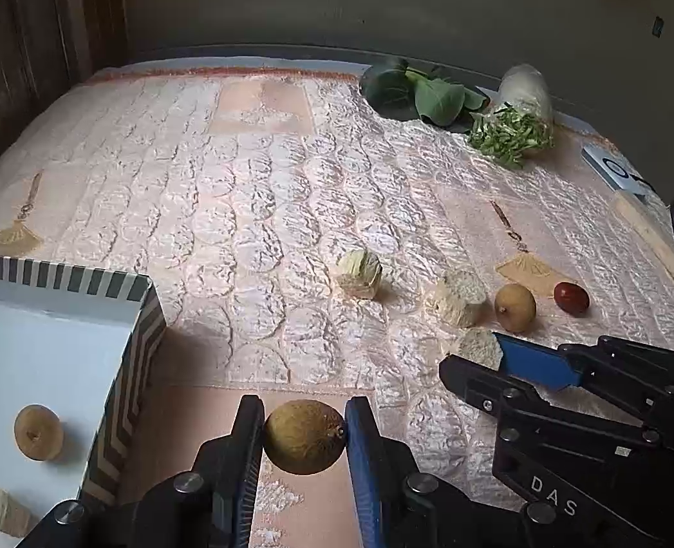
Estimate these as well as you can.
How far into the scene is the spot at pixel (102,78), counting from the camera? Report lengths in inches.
17.3 in.

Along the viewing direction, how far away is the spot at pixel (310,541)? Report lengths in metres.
0.132 m.

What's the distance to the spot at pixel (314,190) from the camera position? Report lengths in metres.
0.291 m.

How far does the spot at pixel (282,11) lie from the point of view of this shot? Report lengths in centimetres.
56.3 cm.

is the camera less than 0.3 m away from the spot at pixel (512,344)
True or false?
True.

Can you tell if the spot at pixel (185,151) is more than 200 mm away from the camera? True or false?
True.

